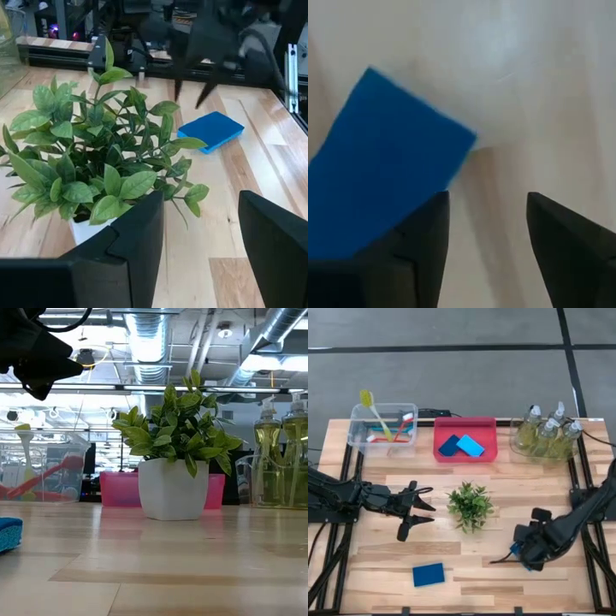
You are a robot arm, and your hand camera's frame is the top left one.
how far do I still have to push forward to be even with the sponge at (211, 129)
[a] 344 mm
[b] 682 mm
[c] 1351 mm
[a]
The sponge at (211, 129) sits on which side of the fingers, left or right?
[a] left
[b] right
[b]
